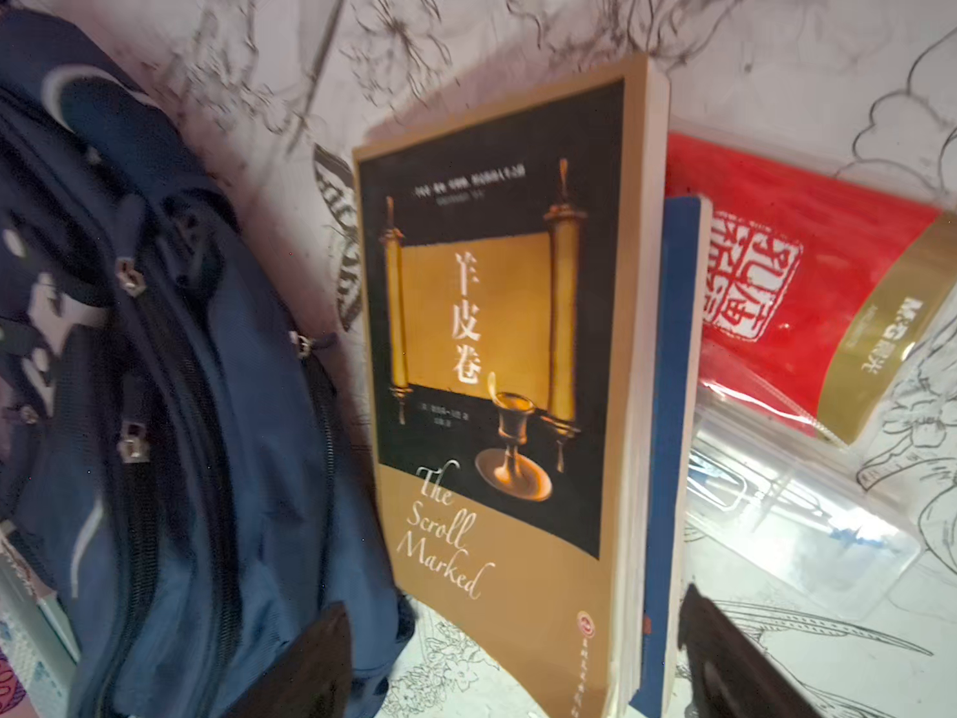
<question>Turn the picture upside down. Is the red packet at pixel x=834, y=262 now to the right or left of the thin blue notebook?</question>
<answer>Left.</answer>
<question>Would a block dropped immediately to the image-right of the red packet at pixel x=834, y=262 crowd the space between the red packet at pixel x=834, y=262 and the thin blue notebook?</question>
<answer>No.</answer>
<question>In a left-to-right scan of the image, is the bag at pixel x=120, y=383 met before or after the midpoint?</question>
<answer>Before.</answer>
